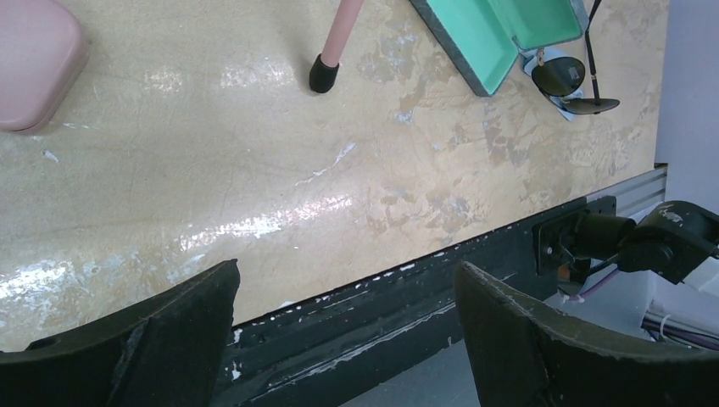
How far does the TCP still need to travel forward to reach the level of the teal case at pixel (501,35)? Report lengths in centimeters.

30.2 centimetres.

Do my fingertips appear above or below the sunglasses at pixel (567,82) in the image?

Below.

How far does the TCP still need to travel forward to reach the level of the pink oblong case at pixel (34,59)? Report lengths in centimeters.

9.0 centimetres.

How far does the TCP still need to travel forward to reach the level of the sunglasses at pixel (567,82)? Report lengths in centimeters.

29.2 centimetres.

